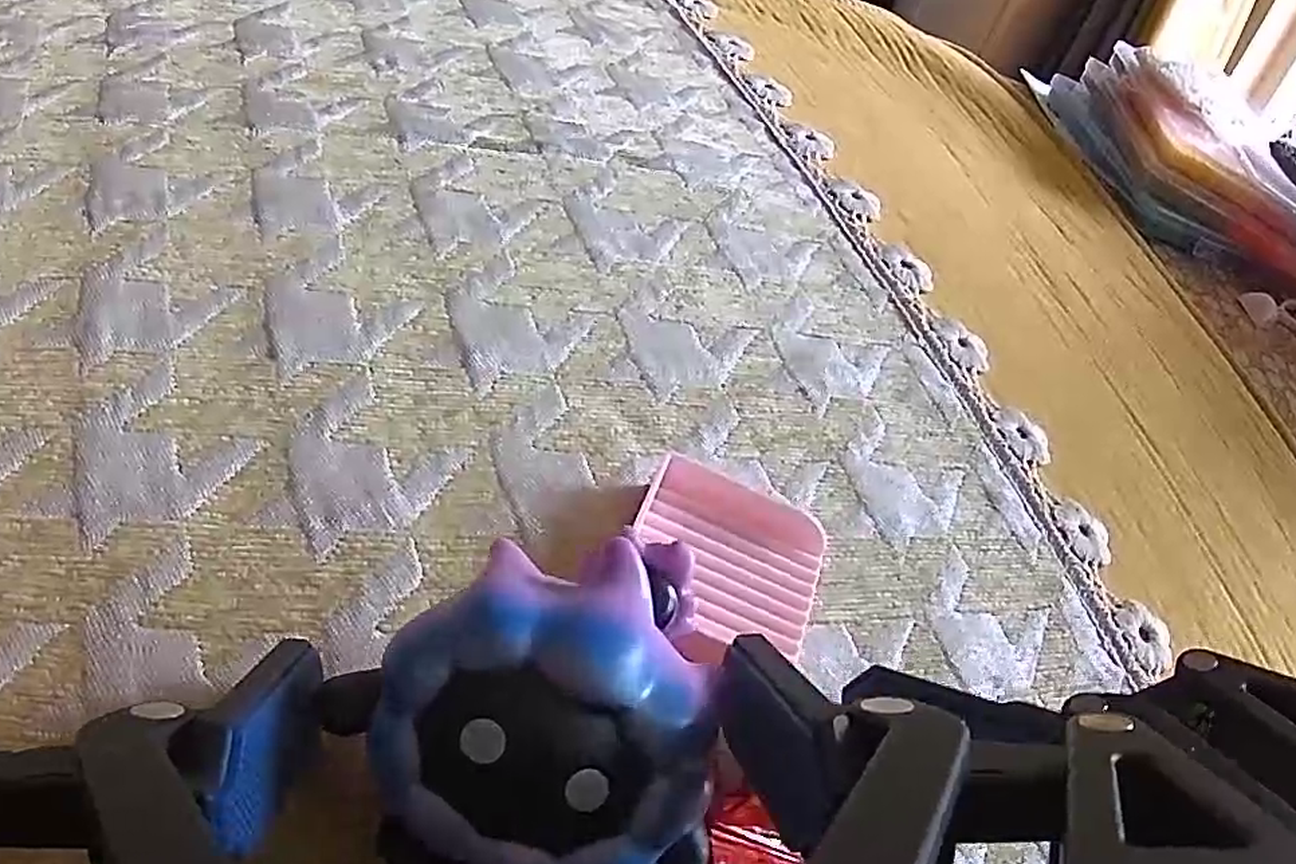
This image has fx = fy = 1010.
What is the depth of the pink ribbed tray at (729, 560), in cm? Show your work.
True span ≈ 4.2 cm
Opposite edges: (631, 527), (816, 599)
Span in pixels = sqrt((816 - 631)^2 + (599 - 527)^2) = 199 px
Depth = focal length * true span / span in pixels = 1010 * 4.2 / 199 = 21.3 cm
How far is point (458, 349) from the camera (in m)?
0.23
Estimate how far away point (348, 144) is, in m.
0.28
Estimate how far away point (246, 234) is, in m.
0.24
